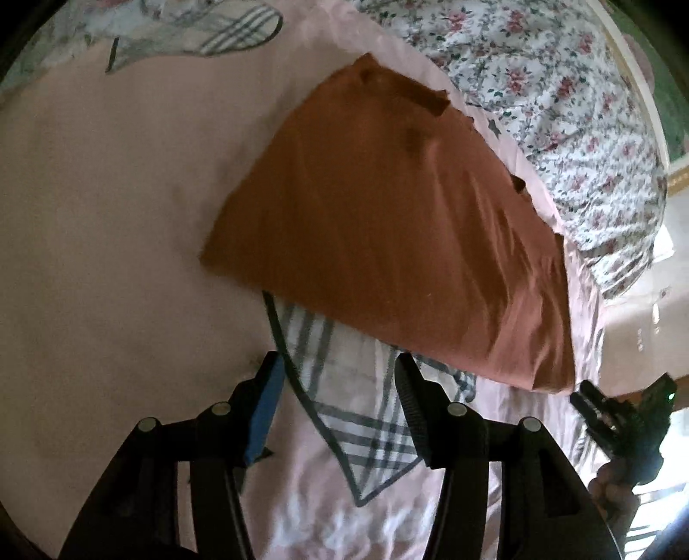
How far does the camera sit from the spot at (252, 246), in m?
~0.128 meters
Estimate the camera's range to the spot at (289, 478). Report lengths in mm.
~108 millimeters
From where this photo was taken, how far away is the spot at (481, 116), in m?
~0.317 meters
